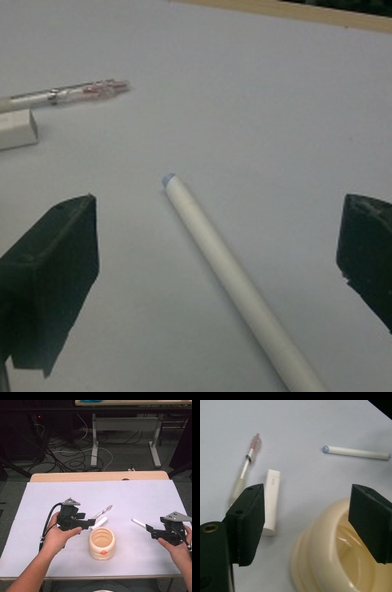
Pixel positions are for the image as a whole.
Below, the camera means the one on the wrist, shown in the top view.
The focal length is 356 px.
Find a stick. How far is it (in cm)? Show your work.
Pixel: (232, 283)
Opposite edges: (229, 295), (251, 280)
Span in the image = √((251 − 229)² + (295 − 280)²) = 27 px
Physical span ≈ 1.3 cm
Distance from the camera = focal length × physical span / span in the image = 356 × 1.3 / 27 = 17.1 cm
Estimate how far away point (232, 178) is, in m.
0.230
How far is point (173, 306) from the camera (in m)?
0.178
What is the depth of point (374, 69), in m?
0.301
